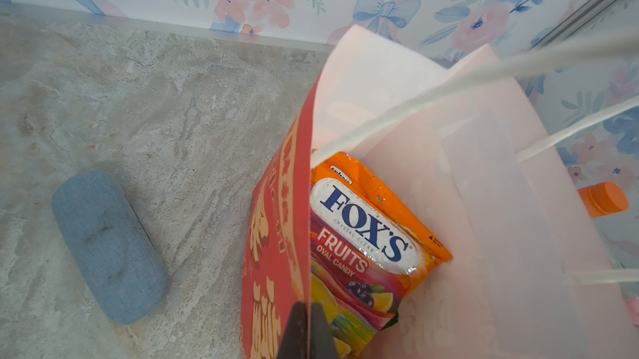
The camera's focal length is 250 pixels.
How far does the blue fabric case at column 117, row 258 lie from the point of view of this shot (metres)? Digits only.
0.250
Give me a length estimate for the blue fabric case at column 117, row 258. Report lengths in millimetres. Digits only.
157
